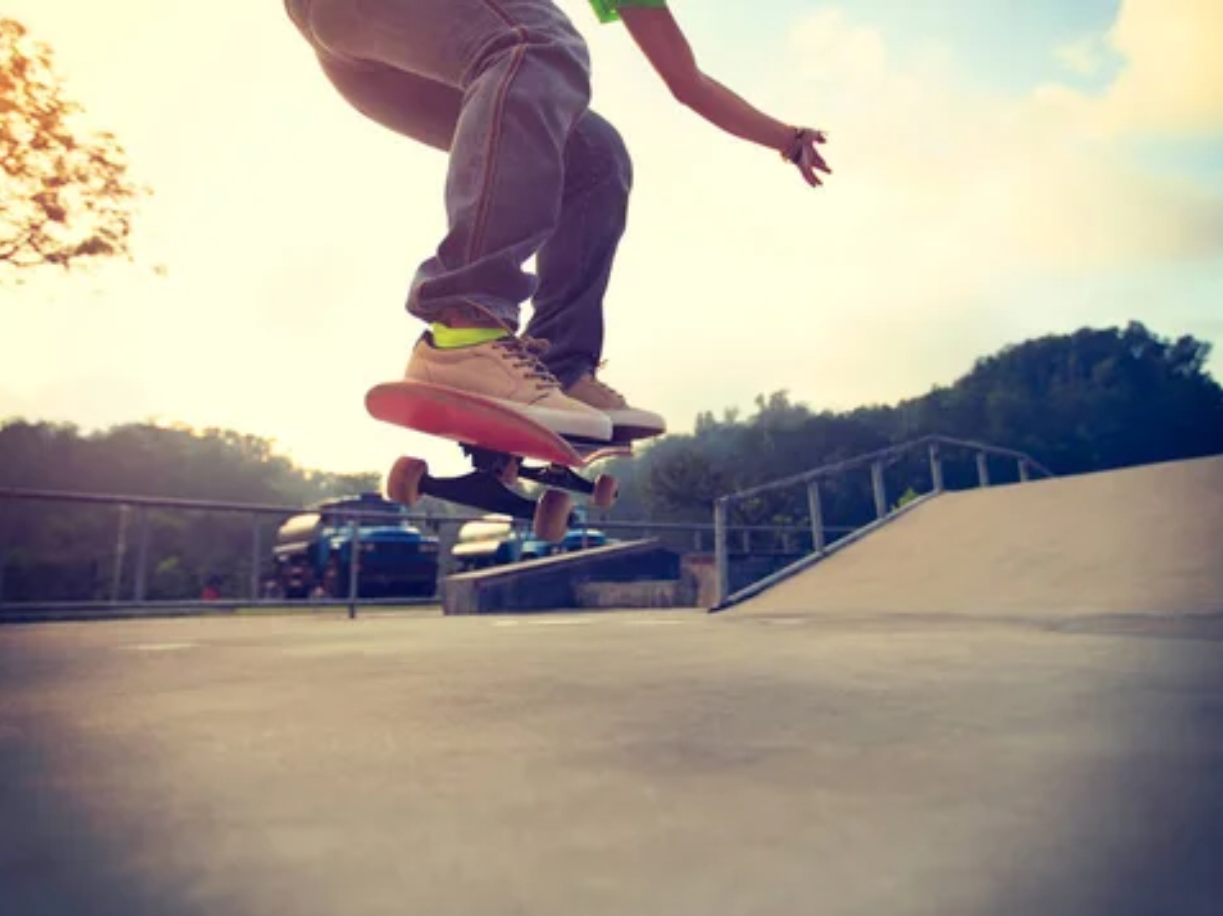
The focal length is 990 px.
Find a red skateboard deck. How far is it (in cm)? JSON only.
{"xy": [478, 424], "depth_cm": 119.8}
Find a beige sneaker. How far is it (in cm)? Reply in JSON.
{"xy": [508, 383], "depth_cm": 119.9}
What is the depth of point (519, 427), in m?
1.175
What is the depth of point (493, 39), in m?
1.219
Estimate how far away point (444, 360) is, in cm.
122.8
